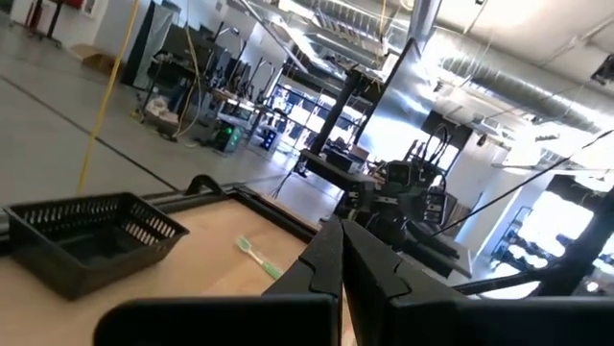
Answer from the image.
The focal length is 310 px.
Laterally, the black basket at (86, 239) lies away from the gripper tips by 284 mm to the left.
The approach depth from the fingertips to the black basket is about 230 mm.
